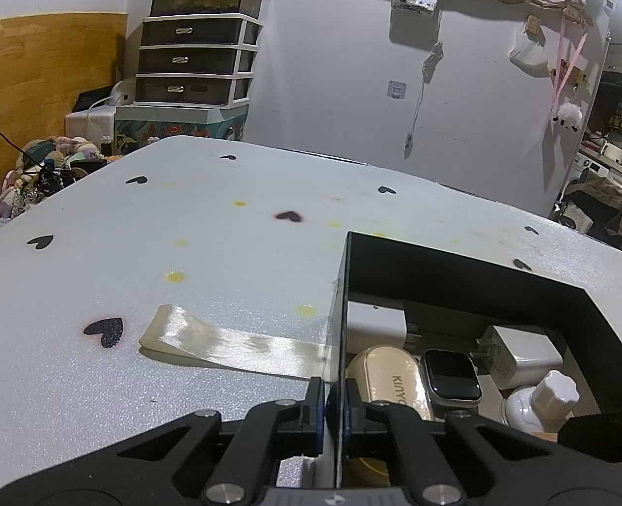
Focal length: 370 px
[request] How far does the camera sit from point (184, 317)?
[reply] 23.1 centimeters
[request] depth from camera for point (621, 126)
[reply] 231.1 centimeters
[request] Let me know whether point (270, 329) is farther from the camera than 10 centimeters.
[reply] yes
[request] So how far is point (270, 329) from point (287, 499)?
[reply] 19.6 centimeters
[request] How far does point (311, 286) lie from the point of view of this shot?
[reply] 30.0 centimeters
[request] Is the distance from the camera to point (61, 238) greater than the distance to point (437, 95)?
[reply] no
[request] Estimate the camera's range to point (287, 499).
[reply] 5.4 centimeters
